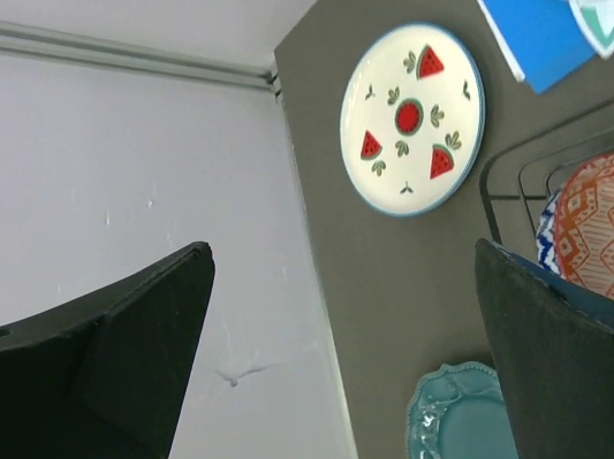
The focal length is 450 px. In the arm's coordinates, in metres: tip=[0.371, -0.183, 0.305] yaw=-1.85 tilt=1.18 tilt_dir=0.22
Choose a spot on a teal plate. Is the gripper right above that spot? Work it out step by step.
Teal plate: pixel (456, 413)
Where the gripper would land: (610, 237)
Error right in the picture: about -0.165 m
Error up in the picture: about -0.178 m
Picture right, in the arm's axes = (cos(yaw), sin(yaw)) = (cos(-1.85), sin(-1.85)) = (-0.276, -0.961)
Picture up, in the arm's axes = (-sin(yaw), cos(yaw)) = (0.961, -0.276)
Move = error right * picture right + error up * picture up = -0.165 * (-0.276, -0.961) + (-0.178) * (0.961, -0.276) = (-0.126, 0.208) m
Target = tip + move = (0.371, -0.183) + (-0.126, 0.208) = (0.245, 0.025) m
Length of the move = sqrt((-0.126)^2 + 0.208^2) = 0.243 m
Lined up (within 0.02 m)? 0.243 >= 0.02, so no
